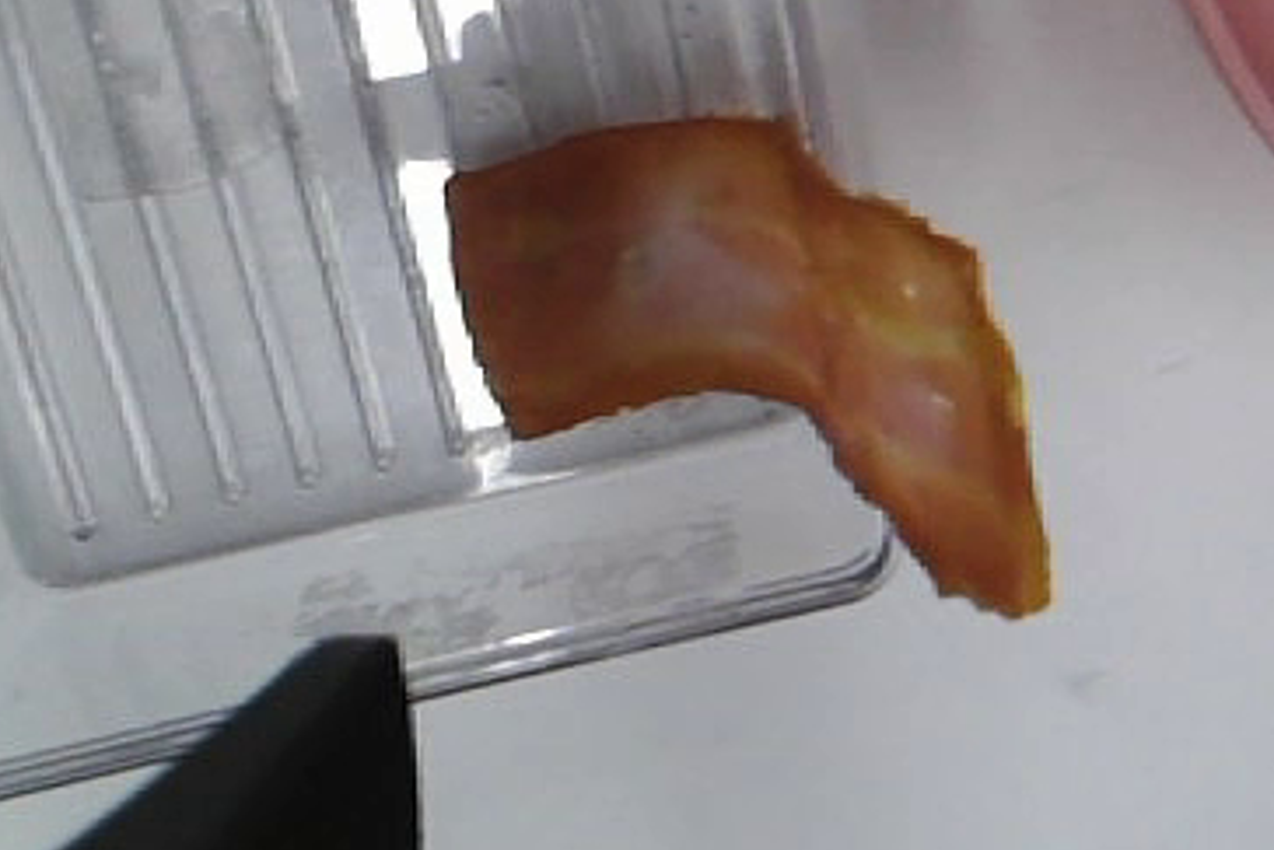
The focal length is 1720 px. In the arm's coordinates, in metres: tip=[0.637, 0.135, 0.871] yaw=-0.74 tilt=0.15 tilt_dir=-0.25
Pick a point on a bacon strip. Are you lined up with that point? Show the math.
Bacon strip: pixel (754, 323)
Spot straight below the gripper: (712, 255)
Gap right in the picture ≈ 0.006 m
Gap up in the picture ≈ -0.009 m
Picture right, in the arm's axes = (cos(yaw), sin(yaw)) = (cos(-0.74), sin(-0.74)) = (0.738, -0.674)
Picture up, in the arm's axes = (-sin(yaw), cos(yaw)) = (0.674, 0.738)
Move = gap right × picture right + gap up × picture up = 0.006 × (0.738, -0.674) + (-0.009) × (0.674, 0.738) = (-0.002, -0.011) m
New position = tip + move = (0.637, 0.135) + (-0.002, -0.011) = (0.635, 0.124) m
Distance to move = √((-0.002)² + (-0.011)²) = 0.011 m
Lined up (within 0.02 m)? 0.011 < 0.02, so yes
